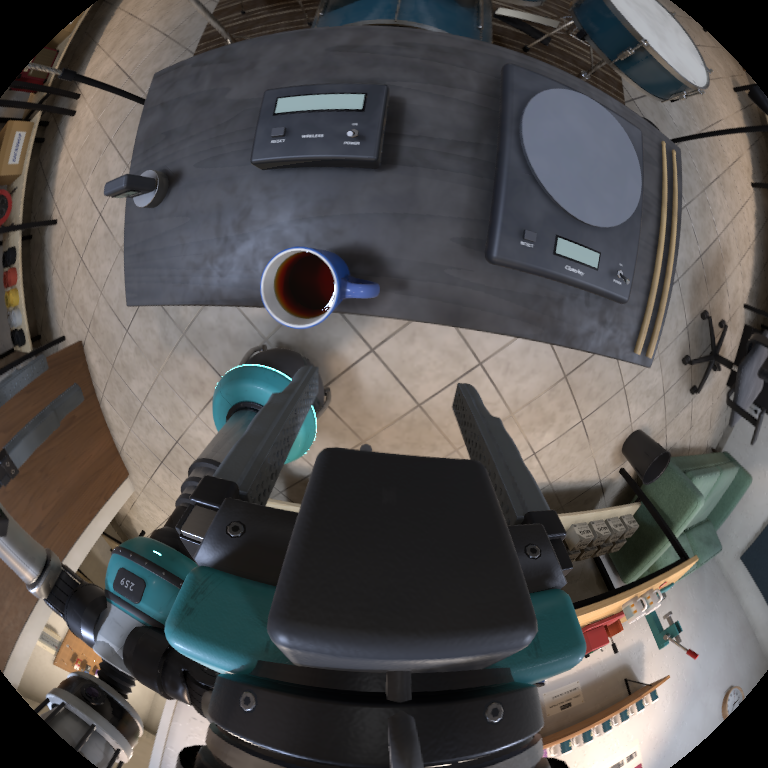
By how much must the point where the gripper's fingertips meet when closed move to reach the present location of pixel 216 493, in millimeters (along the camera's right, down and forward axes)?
(-49, 29, -102)

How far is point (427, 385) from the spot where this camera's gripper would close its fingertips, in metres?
1.016

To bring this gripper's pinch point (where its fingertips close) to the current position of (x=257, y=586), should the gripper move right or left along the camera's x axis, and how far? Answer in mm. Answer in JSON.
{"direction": "left", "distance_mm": 25}

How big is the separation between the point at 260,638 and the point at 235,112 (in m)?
0.492

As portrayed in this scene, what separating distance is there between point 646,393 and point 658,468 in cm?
48.1

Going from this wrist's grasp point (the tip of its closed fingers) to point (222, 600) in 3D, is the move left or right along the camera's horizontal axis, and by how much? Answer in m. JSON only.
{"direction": "left", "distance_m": 0.031}

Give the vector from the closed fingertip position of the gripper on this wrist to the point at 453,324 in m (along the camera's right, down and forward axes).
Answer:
(0.088, -0.079, 0.191)

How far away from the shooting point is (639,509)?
48.85 inches

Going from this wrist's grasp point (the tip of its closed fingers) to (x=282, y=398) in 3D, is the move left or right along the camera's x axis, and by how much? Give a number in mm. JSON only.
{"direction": "left", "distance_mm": 48}

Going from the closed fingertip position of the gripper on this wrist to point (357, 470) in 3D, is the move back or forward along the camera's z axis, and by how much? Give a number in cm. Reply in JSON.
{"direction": "back", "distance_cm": 12.4}

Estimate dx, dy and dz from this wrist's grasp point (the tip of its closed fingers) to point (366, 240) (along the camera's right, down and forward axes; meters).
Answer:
(-0.023, -0.175, 0.149)

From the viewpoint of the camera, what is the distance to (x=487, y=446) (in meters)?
0.110

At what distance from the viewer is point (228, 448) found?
599 mm

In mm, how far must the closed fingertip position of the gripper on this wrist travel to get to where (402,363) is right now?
969

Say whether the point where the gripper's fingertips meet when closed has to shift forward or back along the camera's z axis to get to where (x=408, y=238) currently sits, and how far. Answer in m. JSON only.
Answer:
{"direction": "forward", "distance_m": 0.147}

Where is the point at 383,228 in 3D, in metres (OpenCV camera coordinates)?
(-0.001, -0.186, 0.311)

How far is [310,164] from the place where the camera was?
255 millimetres

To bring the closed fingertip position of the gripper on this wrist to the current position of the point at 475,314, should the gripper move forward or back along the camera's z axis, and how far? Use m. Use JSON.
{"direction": "forward", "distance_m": 0.184}

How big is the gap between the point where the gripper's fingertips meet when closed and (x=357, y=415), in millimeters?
1083

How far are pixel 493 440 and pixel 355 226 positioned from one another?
0.301 meters
